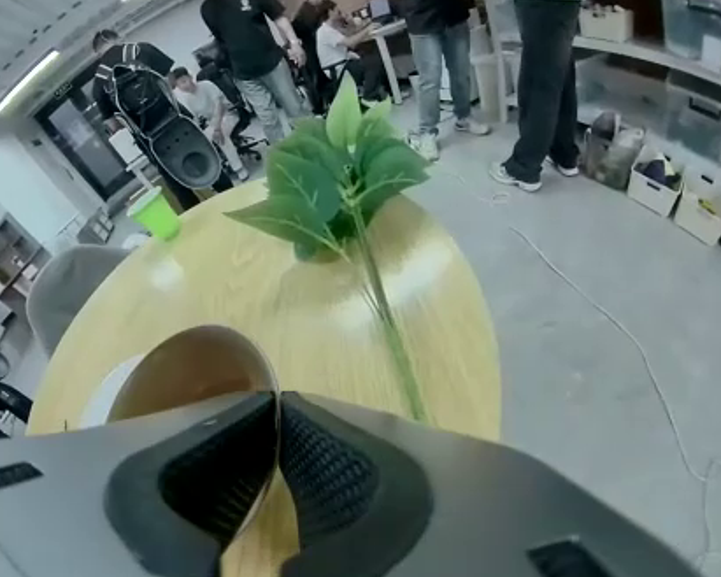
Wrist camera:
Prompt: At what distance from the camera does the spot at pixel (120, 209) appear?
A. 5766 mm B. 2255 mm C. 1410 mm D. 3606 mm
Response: D. 3606 mm

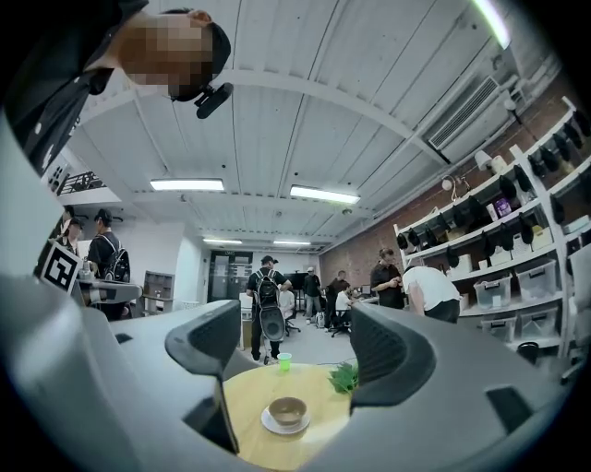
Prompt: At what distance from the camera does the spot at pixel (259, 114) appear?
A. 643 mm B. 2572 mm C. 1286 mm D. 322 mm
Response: C. 1286 mm

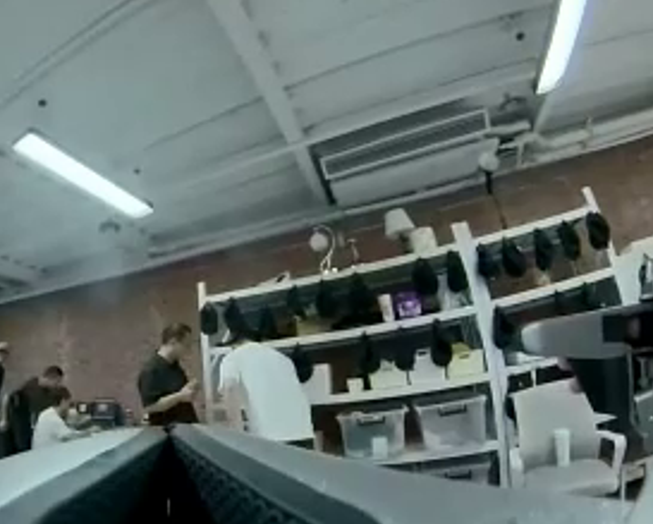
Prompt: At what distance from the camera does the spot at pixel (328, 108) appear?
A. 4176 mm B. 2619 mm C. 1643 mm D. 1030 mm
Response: B. 2619 mm

